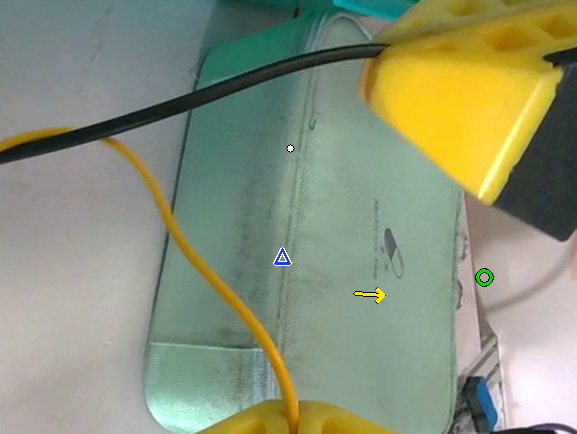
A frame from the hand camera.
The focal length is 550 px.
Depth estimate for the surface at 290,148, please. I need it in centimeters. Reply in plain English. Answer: The surface at 290,148 is at a depth of 28.2 cm.
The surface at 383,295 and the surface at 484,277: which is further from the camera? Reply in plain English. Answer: In terms of distance to the camera, between the surface at 383,295 and the surface at 484,277 the larger belongs to the surface at 484,277.
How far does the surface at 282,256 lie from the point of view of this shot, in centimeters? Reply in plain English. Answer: Measured from the camera, the surface at 282,256 is 26.7 cm away.
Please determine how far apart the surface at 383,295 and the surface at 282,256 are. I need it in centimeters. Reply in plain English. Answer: The distance from the surface at 383,295 to the surface at 282,256 is 10.4 cm.
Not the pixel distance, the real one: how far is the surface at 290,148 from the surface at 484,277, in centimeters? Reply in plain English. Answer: The surface at 484,277 lies at a distance from the surface at 290,148 of about 62.6 cm.
